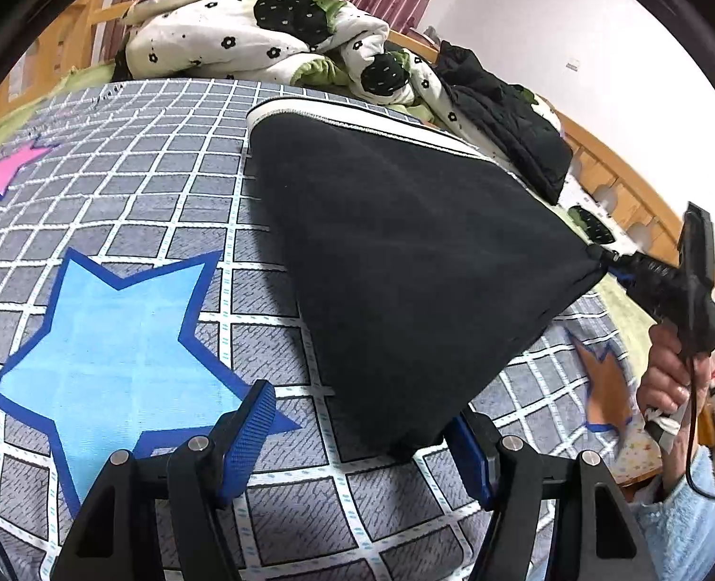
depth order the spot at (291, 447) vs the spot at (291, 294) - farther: the spot at (291, 294)
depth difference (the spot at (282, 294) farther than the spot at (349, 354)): 4.7 centimetres
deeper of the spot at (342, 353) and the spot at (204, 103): the spot at (204, 103)
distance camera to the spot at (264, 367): 12.6 centimetres
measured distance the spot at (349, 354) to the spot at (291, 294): 6.4 centimetres
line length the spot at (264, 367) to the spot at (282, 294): 4.5 centimetres
